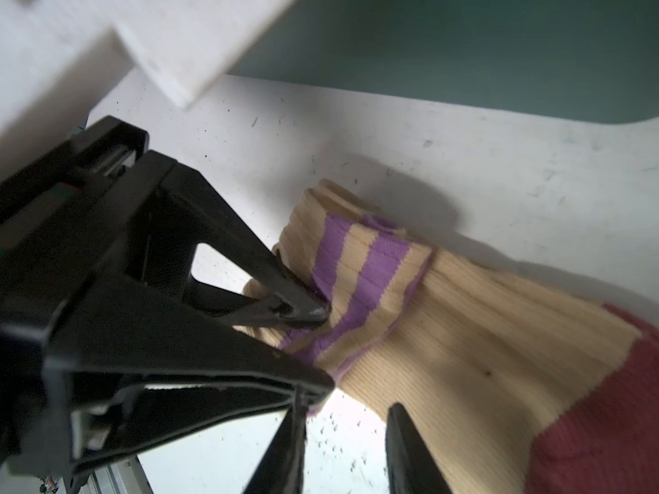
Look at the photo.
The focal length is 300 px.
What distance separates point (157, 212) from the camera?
0.104 metres

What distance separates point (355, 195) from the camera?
0.156 metres

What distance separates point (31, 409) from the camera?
0.069 metres

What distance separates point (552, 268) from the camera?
0.101 metres

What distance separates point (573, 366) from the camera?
0.087 metres

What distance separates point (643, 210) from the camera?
0.087 metres

